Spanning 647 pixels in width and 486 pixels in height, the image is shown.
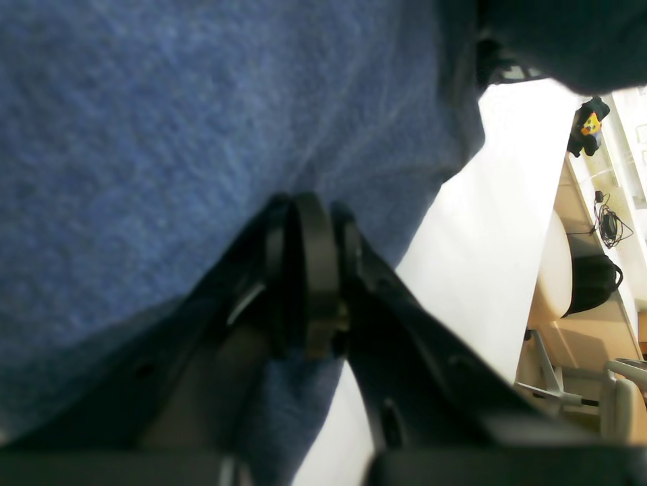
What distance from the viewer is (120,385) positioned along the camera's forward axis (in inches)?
2.27

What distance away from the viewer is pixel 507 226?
0.767 feet

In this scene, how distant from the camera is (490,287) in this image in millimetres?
211

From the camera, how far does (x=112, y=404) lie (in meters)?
0.054

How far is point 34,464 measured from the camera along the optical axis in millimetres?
42

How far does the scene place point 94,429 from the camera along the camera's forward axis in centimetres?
5.0

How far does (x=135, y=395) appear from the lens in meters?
0.056

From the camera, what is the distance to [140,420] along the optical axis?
5.2cm

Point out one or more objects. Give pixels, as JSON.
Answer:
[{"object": "blue fabric", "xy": [105, 148]}]
